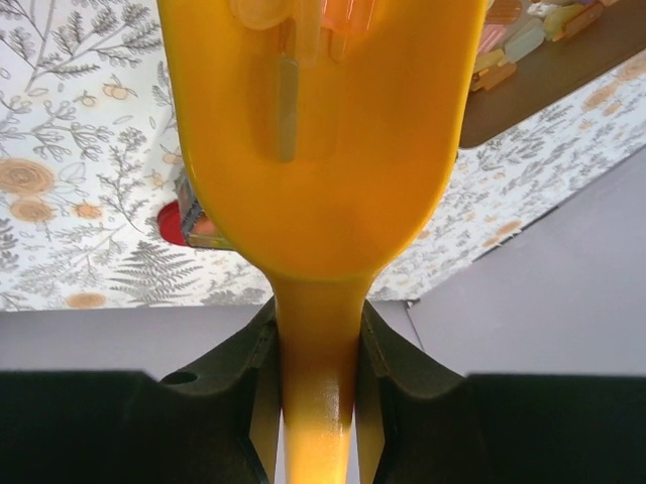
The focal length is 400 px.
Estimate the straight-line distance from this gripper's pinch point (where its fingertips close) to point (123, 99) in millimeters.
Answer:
200

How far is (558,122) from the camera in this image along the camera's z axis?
407 millimetres

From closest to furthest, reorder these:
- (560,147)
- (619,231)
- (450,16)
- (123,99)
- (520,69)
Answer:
1. (450,16)
2. (123,99)
3. (520,69)
4. (560,147)
5. (619,231)

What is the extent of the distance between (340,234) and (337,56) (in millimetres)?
39

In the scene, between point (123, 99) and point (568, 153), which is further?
point (568, 153)

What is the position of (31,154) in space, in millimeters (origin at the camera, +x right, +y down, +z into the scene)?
(-201, -63, 270)

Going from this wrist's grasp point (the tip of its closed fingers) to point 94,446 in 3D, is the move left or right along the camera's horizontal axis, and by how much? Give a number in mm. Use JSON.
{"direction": "left", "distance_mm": 16}

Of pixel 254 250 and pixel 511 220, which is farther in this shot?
pixel 511 220

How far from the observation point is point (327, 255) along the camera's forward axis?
0.309 ft

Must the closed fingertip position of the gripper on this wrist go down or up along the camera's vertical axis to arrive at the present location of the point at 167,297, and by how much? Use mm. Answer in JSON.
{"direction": "down", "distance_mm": 47}

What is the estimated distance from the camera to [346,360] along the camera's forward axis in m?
0.105

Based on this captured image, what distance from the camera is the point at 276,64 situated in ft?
0.281

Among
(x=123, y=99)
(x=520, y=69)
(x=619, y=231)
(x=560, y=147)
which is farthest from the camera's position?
(x=619, y=231)

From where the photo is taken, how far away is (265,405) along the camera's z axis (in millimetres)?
79

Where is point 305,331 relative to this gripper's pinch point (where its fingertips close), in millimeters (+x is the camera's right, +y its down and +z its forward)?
(-3, 3, -47)

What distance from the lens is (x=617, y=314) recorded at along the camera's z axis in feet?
1.847

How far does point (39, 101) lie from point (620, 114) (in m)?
0.532

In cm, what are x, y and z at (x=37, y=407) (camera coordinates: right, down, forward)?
(-2.3, 1.3, 3.2)

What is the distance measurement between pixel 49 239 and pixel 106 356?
216mm

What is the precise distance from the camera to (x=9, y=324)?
1.524 ft

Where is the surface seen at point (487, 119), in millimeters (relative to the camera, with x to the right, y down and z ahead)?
(127, -99, 306)

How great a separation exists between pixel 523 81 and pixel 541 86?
0.014 m

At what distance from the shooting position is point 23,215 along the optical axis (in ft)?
1.036

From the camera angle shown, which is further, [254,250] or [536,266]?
[536,266]

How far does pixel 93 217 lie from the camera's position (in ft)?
1.117

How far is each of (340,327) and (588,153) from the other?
0.516 m

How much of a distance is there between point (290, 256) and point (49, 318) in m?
0.523
